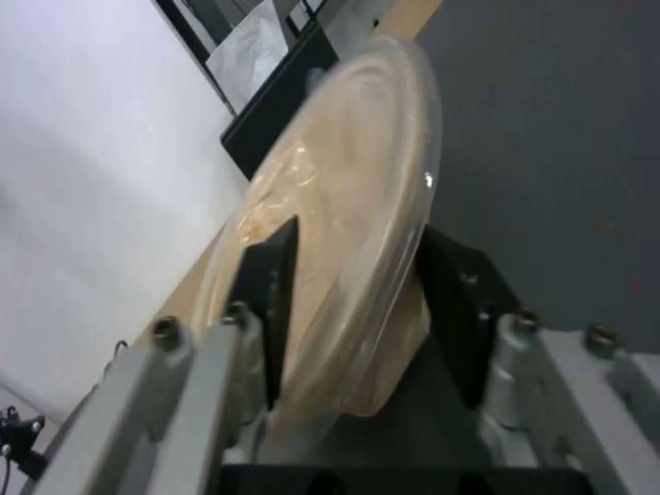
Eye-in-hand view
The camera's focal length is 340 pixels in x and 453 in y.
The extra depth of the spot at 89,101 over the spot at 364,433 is thirty-eight centimetres.
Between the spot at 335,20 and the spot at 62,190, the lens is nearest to the spot at 62,190.
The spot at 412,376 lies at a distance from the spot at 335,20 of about two hundred seventy-four centimetres.
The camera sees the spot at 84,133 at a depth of fifty-three centimetres.
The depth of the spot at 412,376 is fifteen centimetres.
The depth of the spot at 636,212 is twelve centimetres.
